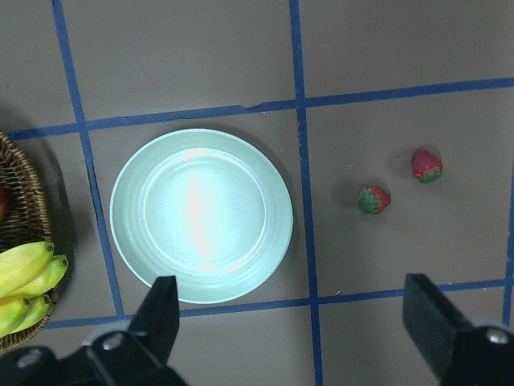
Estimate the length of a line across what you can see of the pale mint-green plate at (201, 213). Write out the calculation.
Real span ≈ 19.7 cm
Opposite edges: (118, 177), (284, 253)
Span in the image = sqrt((284 - 118)^2 + (253 - 177)^2) = 183 px
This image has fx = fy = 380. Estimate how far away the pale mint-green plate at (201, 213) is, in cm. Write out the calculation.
Distance from the camera = focal length * real span / span in the image = 380 * 19.7 / 183 = 40.9 cm
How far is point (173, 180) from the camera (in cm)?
41.5
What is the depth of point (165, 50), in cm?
39.0
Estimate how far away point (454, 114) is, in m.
0.409
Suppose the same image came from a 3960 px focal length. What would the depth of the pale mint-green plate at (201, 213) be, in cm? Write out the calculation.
Distance from the camera = focal length * real span / span in the image = 3960 * 19.7 / 183 = 426.3 cm
